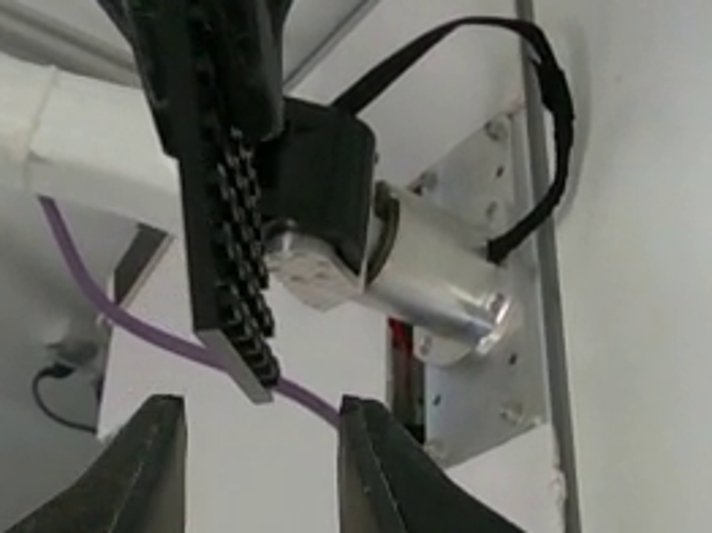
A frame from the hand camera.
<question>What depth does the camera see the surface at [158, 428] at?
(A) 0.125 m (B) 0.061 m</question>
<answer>(A)</answer>
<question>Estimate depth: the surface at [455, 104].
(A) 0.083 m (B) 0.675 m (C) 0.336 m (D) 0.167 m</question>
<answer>(B)</answer>
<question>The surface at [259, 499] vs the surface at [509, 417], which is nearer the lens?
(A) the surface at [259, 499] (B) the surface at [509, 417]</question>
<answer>(B)</answer>
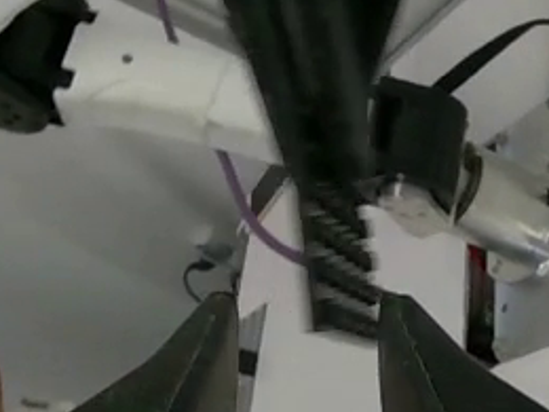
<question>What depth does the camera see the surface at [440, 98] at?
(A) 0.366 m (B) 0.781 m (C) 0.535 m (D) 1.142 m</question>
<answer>(C)</answer>
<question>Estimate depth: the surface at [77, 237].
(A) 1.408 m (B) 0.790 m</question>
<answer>(A)</answer>
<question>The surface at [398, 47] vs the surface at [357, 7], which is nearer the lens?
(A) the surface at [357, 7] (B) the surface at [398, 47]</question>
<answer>(A)</answer>
